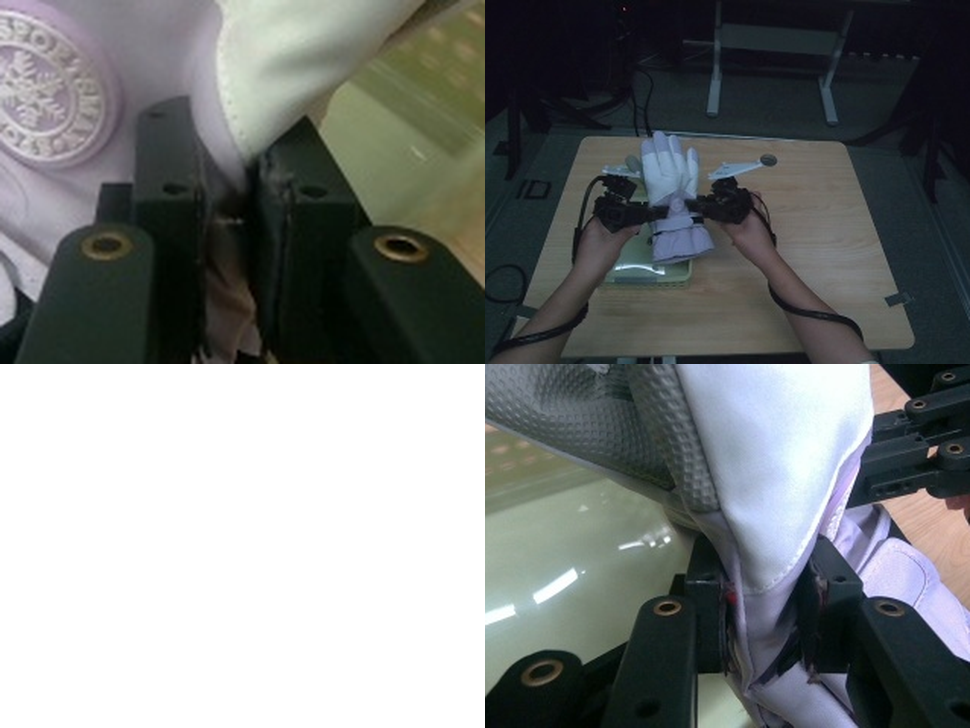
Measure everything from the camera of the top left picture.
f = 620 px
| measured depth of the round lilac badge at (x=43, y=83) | 96 millimeters |
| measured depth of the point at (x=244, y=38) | 89 millimeters |
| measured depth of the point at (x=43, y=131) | 103 millimeters |
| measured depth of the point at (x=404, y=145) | 291 millimeters |
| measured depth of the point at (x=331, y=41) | 84 millimeters |
